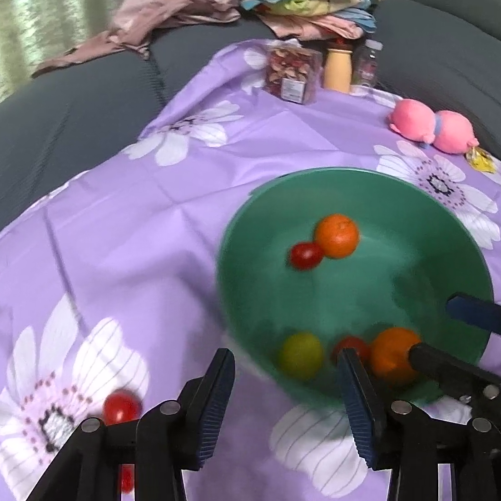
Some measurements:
[request] If the camera had to dodge the green bowl at [415, 255], which way should it dodge, right or left?
[reply] left
[request] To slide the orange at [337, 236] to the nearest side edge of the photo, which way should it move, left or right?
[reply] right
